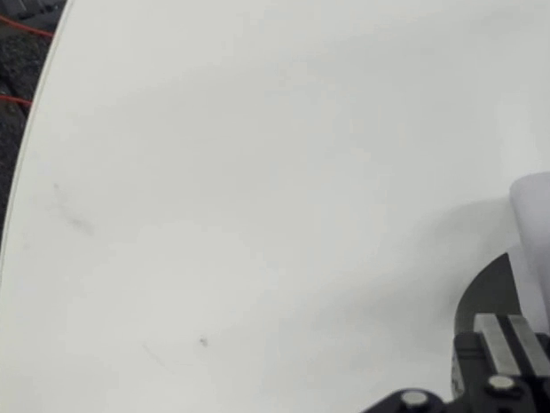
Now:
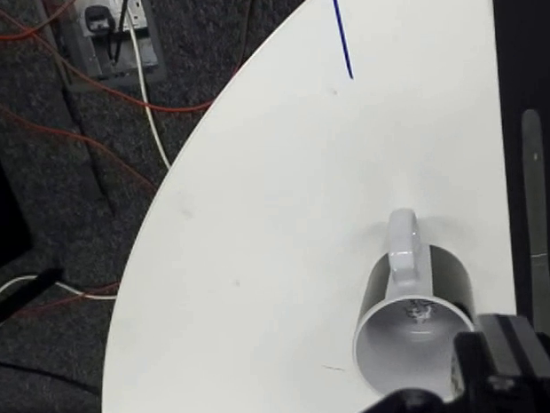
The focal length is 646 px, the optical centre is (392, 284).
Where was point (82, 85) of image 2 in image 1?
[1, 29]
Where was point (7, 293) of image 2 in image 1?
out of view
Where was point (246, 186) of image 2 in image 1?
[184, 155]
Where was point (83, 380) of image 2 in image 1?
hidden
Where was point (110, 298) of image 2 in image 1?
hidden
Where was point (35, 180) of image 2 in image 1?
out of view
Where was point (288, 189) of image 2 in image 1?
[272, 153]
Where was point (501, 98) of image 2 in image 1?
out of view
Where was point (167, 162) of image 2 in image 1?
hidden
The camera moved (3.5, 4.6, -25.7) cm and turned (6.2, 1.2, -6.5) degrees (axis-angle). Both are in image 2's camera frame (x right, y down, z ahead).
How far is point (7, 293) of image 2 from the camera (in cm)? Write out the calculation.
In image 1: out of view, so can't triangulate
Depth by eye ≈ 141.3 cm
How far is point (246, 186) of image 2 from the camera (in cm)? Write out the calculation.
In image 1: (184, 155)
Lens distortion: small
Corrected for the turn = (184, 155) rotated by (-6.2, -1.2, 6.5) degrees = (185, 203)
Parallax in x = 185 - 246 = -61 px
Pixels from centre = 185 - 392 = -207 px
Depth = (focal length · move right - pixels from centre · move ahead) / parallax = (646 · 3.5 - (-207) · (-25.7)) / (-61) = (2261 - 5319.9) / (-61) = -3058.9 / (-61) = 50.1 cm
